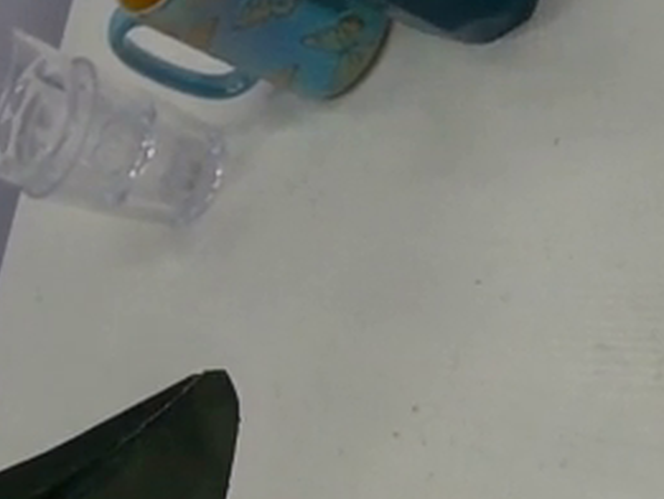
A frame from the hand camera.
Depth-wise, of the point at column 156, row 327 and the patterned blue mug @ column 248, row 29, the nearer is the patterned blue mug @ column 248, row 29.
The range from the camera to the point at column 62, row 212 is 77.7 centimeters.
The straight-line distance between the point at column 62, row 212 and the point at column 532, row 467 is 48.6 centimeters.
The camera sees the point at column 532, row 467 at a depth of 39.0 centimeters.
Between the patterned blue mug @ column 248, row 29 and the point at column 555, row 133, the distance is 16.4 centimeters.
